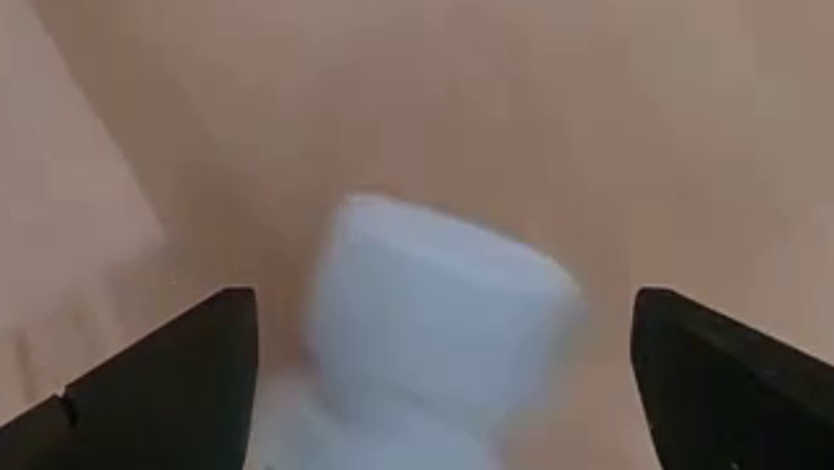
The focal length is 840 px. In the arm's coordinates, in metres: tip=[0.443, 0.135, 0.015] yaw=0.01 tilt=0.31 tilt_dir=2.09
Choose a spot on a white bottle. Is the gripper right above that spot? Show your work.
White bottle: at (442, 311)
Going straight down, the gripper lands at: (461, 296)
Offset right in the picture ≈ -0.003 m
Offset up in the picture ≈ -0.002 m
Picture right, in the arm's axes = (cos(yaw), sin(yaw)) = (cos(0.01), sin(0.01)) = (1.000, 0.010)
Picture up, in the arm's axes = (-sin(yaw), cos(yaw)) = (-0.010, 1.000)
Move = offset right × picture right + offset up × picture up = -0.003 × (1.000, 0.010) + (-0.002) × (-0.010, 1.000) = (-0.003, -0.002) m
Goal = tip + move = (0.443, 0.135) + (-0.003, -0.002) = (0.440, 0.133) m
Length of the move = √((-0.003)² + (-0.002)²) = 0.004 m
Lined up (within 0.02 m)? 0.004 < 0.02, so yes
